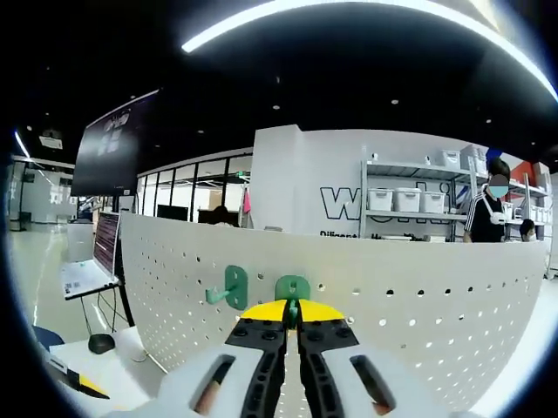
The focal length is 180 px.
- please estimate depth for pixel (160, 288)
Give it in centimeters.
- Maybe 20.7 cm.
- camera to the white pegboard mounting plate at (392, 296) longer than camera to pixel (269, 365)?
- Yep.
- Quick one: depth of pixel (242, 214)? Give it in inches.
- Around 104.3 in.
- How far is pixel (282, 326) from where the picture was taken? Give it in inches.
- Pixel (282, 326) sits about 2.9 in away.
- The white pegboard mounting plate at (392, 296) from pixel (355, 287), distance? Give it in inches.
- Around 1.2 in.
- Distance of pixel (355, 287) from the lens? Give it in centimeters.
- About 12.1 cm.
